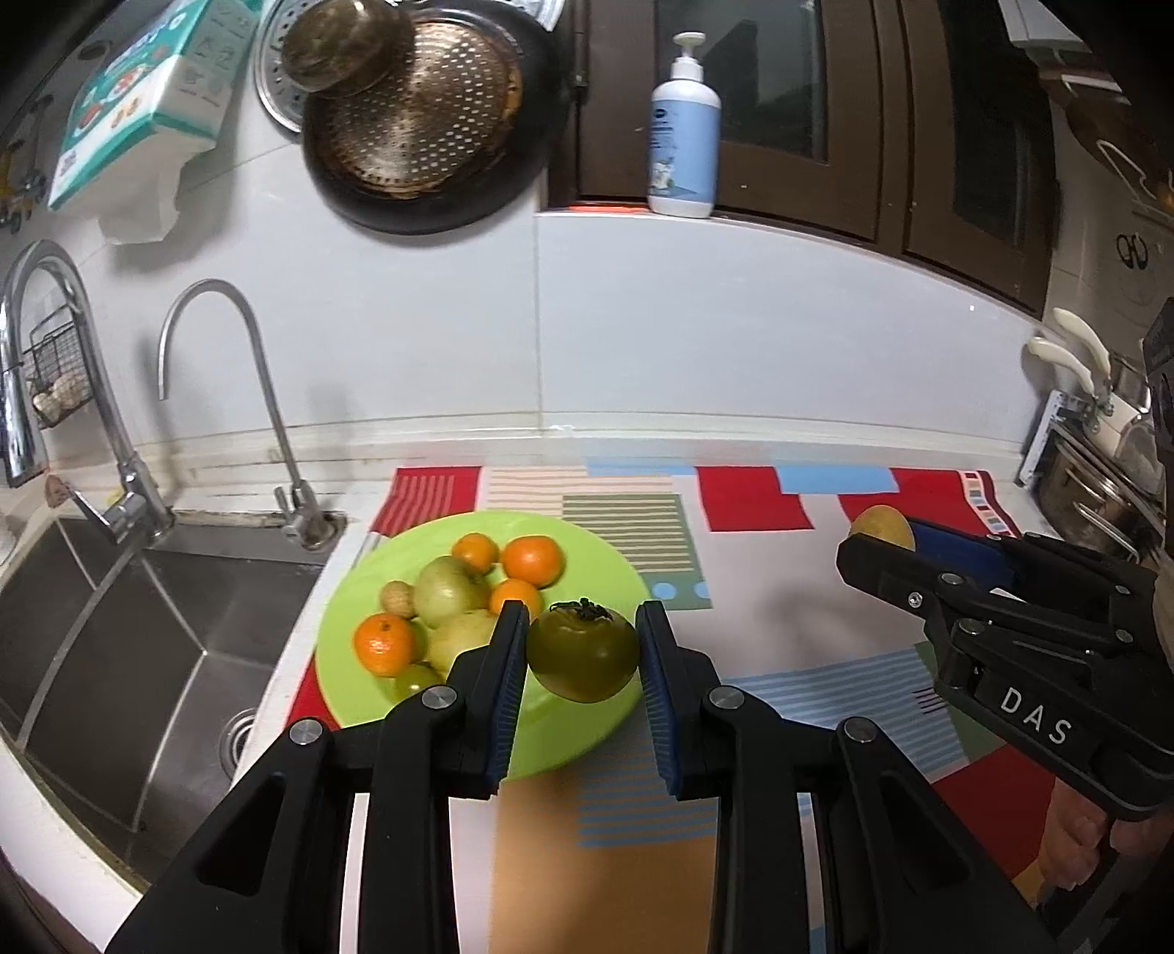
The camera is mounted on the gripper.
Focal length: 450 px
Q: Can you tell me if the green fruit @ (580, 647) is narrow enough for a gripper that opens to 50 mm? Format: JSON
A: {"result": true}
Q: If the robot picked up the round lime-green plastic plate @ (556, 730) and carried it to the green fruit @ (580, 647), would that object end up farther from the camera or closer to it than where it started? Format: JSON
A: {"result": "closer"}
